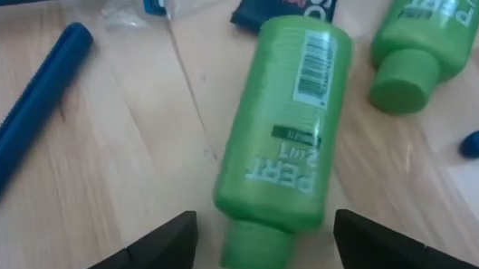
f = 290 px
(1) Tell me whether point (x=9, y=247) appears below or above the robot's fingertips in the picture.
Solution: Below
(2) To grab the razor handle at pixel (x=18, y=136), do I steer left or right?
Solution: Left
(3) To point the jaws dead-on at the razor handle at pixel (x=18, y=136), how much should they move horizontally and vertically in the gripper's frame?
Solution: Left: 0.098 metres; up: 0.027 metres
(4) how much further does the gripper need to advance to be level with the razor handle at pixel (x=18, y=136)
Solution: About 0.014 metres
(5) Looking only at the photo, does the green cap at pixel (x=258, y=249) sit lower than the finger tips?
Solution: Yes
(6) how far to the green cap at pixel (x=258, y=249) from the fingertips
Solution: About 0.024 metres
